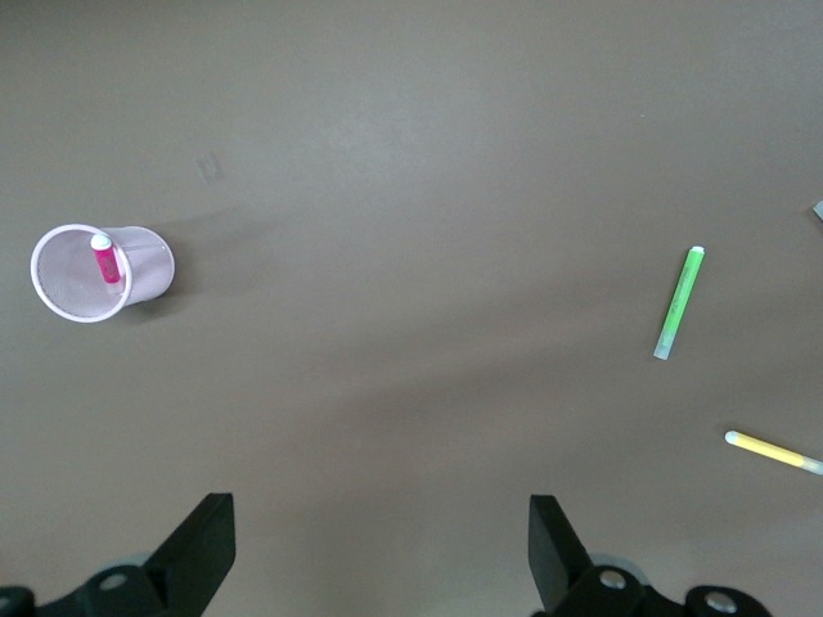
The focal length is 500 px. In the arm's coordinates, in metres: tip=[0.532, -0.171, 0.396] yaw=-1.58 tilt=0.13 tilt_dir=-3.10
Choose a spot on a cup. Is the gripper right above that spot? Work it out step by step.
Cup: pixel (149, 265)
Where the gripper would land: (403, 294)
Error right in the image ≈ -0.244 m
Error up in the image ≈ 0.044 m
Image right, in the arm's axes = (cos(yaw), sin(yaw)) = (cos(-1.58), sin(-1.58)) = (-0.009, -1.000)
Image up, in the arm's axes = (-sin(yaw), cos(yaw)) = (1.000, -0.009)
Move = error right × image right + error up × image up = -0.244 × (-0.009, -1.000) + 0.044 × (1.000, -0.009) = (0.046, 0.244) m
New position = tip + move = (0.532, -0.171) + (0.046, 0.244) = (0.578, 0.073) m
Length of the move = √(0.046² + 0.244²) = 0.248 m
Lined up (within 0.02 m)? 0.248 ≥ 0.02, so no
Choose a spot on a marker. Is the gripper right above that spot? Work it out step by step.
Marker: pixel (109, 262)
Where the gripper would land: (403, 294)
Error right in the image ≈ -0.265 m
Error up in the image ≈ 0.050 m
Image right, in the arm's axes = (cos(yaw), sin(yaw)) = (cos(-1.58), sin(-1.58)) = (-0.009, -1.000)
Image up, in the arm's axes = (-sin(yaw), cos(yaw)) = (1.000, -0.009)
Move = error right × image right + error up × image up = -0.265 × (-0.009, -1.000) + 0.050 × (1.000, -0.009) = (0.052, 0.265) m
New position = tip + move = (0.532, -0.171) + (0.052, 0.265) = (0.584, 0.094) m
Length of the move = √(0.052² + 0.265²) = 0.270 m
Lined up (within 0.02 m)? 0.270 ≥ 0.02, so no
